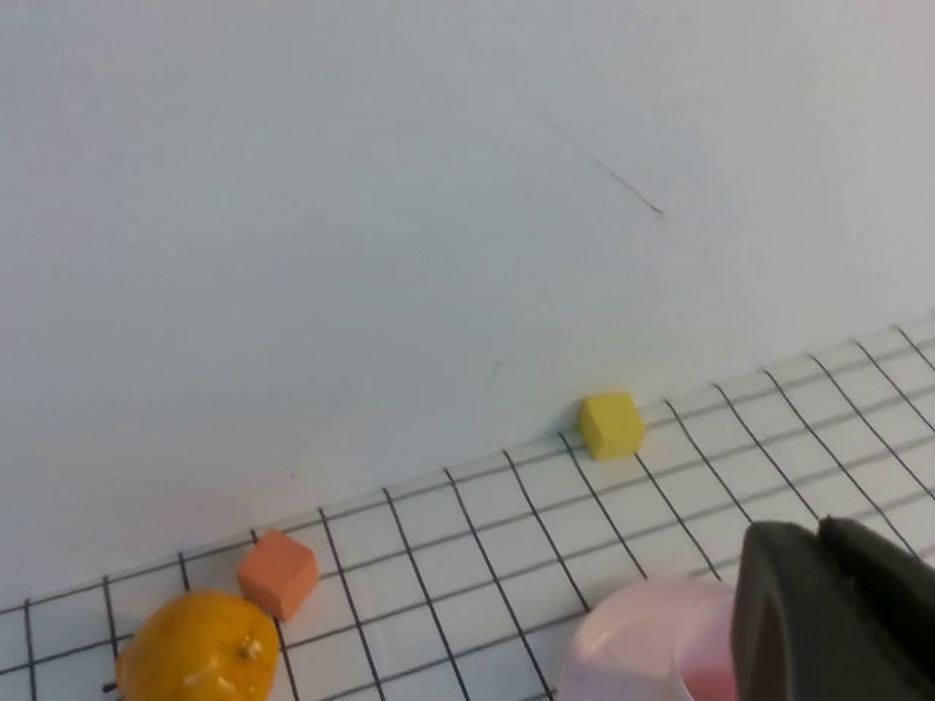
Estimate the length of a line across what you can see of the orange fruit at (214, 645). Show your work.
Actual span ≈ 8.5 cm
Edge pixels: (126, 645), (279, 645)
Apparent span = 279 − 126 = 153 px
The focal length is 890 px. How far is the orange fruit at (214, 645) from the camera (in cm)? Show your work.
Distance from the camera = focal length × actual span / apparent span = 890 × 8.5 / 153 = 49.4 cm
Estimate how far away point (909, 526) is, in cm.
65.6
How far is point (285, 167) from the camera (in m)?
0.425
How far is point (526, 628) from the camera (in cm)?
58.6
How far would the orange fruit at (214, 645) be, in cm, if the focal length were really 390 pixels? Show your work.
Distance from the camera = focal length × actual span / apparent span = 390 × 8.5 / 153 = 21.7 cm
